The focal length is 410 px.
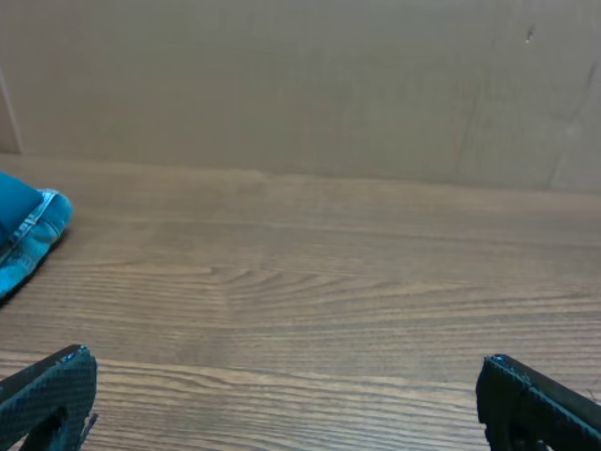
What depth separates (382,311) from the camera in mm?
363

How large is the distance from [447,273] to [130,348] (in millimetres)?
306

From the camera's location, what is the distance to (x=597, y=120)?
58.0 cm

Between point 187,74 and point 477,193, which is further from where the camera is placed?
point 477,193

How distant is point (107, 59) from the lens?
545 mm

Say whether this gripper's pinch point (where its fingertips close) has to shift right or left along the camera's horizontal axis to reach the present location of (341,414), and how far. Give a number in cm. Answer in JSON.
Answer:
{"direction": "right", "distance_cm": 3.0}

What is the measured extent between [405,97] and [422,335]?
0.35 metres

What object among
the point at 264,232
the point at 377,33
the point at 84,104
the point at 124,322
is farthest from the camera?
the point at 84,104

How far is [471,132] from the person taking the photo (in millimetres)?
588

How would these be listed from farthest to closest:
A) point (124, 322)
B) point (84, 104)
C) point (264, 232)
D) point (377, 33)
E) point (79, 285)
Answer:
point (84, 104) → point (377, 33) → point (264, 232) → point (79, 285) → point (124, 322)

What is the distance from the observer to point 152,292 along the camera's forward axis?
1.189 ft

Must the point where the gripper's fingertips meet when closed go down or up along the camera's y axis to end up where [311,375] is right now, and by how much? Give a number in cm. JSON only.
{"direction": "down", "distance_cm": 7.6}

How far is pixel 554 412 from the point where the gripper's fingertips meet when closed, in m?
0.05

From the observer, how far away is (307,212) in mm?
513

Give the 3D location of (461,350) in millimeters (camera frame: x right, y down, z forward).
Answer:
(130, 101, 330)

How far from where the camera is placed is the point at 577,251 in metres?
0.47

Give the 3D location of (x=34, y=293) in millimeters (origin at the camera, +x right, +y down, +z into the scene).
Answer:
(-234, 60, 349)

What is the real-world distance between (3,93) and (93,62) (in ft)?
0.50

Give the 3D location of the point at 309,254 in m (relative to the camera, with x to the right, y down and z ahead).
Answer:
(0.010, 0.031, 0.432)

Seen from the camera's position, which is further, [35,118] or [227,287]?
[35,118]

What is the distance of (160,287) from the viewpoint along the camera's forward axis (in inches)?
14.58

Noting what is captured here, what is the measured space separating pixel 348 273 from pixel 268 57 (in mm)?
316

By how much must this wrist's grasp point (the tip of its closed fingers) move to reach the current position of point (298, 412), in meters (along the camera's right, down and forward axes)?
(0.002, 0.091, 0.175)

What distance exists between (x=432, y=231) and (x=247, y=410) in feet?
1.04

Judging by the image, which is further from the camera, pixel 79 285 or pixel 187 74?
pixel 187 74

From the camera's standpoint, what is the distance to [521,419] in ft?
0.26

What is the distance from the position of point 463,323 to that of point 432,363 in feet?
0.20
